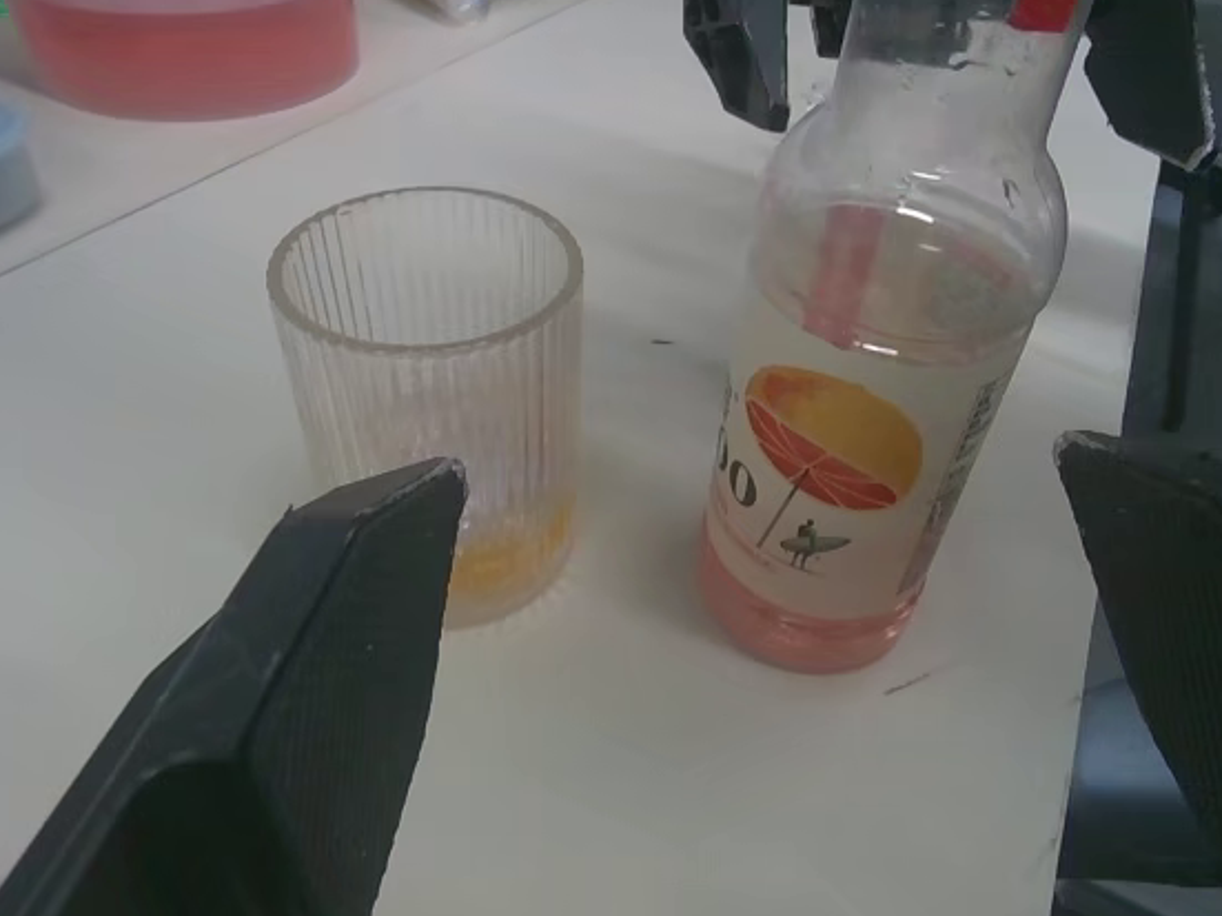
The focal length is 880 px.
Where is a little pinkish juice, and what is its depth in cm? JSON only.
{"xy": [806, 615], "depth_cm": 20.9}
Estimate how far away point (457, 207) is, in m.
0.217
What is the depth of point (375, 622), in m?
0.073
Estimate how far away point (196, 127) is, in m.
0.416
